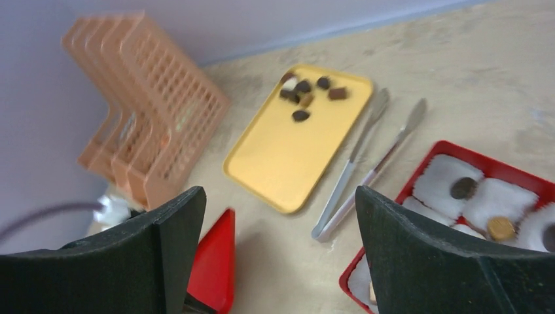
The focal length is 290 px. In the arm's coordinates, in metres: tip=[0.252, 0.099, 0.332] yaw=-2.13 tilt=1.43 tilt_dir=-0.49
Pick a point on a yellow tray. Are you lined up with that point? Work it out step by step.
Yellow tray: at (280, 156)
Spot straight below the gripper: (381, 273)
Error right in the image ≈ -0.157 m
Error up in the image ≈ 0.232 m
Image right, in the arm's axes = (cos(yaw), sin(yaw)) = (cos(-2.13), sin(-2.13)) = (-0.531, -0.848)
Image up, in the arm's axes = (-sin(yaw), cos(yaw)) = (0.848, -0.531)
Move = error right × image right + error up × image up = -0.157 × (-0.531, -0.848) + 0.232 × (0.848, -0.531) = (0.280, 0.010) m
Goal = tip + move = (0.252, 0.099) + (0.280, 0.010) = (0.532, 0.109) m
Length of the move = √(0.280² + 0.010²) = 0.280 m
Lined up (within 0.02 m)? 0.280 ≥ 0.02, so no
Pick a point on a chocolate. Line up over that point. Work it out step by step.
Chocolate: at (463, 188)
Spot straight below the gripper: (381, 273)
Error right in the image ≈ 0.133 m
Error up in the image ≈ 0.101 m
Image right, in the arm's axes = (cos(yaw), sin(yaw)) = (cos(-2.13), sin(-2.13)) = (-0.531, -0.848)
Image up, in the arm's axes = (-sin(yaw), cos(yaw)) = (0.848, -0.531)
Move = error right × image right + error up × image up = 0.133 × (-0.531, -0.848) + 0.101 × (0.848, -0.531) = (0.015, -0.166) m
Goal = tip + move = (0.252, 0.099) + (0.015, -0.166) = (0.267, -0.067) m
Length of the move = √(0.015² + (-0.166)²) = 0.167 m
Lined up before moving (within 0.02 m)? 0.167 ≥ 0.02, so no
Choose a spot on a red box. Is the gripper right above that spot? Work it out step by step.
Red box: at (498, 170)
Spot straight below the gripper: (381, 273)
Error right in the image ≈ 0.174 m
Error up in the image ≈ 0.110 m
Image right, in the arm's axes = (cos(yaw), sin(yaw)) = (cos(-2.13), sin(-2.13)) = (-0.531, -0.848)
Image up, in the arm's axes = (-sin(yaw), cos(yaw)) = (0.848, -0.531)
Move = error right × image right + error up × image up = 0.174 × (-0.531, -0.848) + 0.110 × (0.848, -0.531) = (0.001, -0.206) m
Goal = tip + move = (0.252, 0.099) + (0.001, -0.206) = (0.253, -0.107) m
Length of the move = √(0.001² + (-0.206)²) = 0.206 m
Lined up (within 0.02 m)? 0.206 ≥ 0.02, so no
